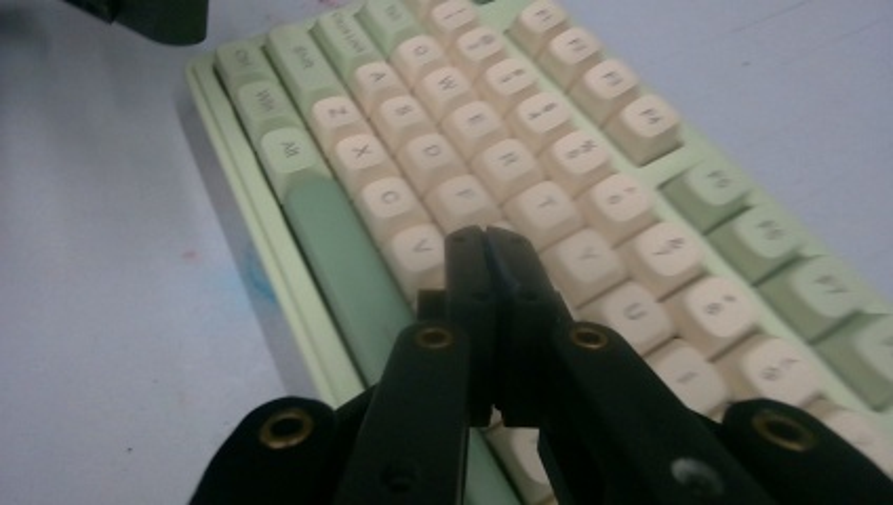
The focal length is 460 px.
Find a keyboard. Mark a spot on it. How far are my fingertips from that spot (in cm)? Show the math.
Where the fingertips would meet: pixel (481, 278), depth ≈ 11.2 cm
Keyboard: pixel (413, 118), depth ≈ 14.5 cm
Forward = object depth - fingertip depth = 14.5 - 11.2 = 3.3 cm
Right of the fingertips ≈ -1.9 cm
Down from the fingertips ≈ -4.9 cm
Distance = sqrt(forward^2 + right^2 + down^2) = sqrt(3.3^2 + (-1.9)^2 + (-4.9)^2) = 6.2 cm
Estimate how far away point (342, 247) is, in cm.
12.3
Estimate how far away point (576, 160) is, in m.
0.134
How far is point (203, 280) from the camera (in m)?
0.145
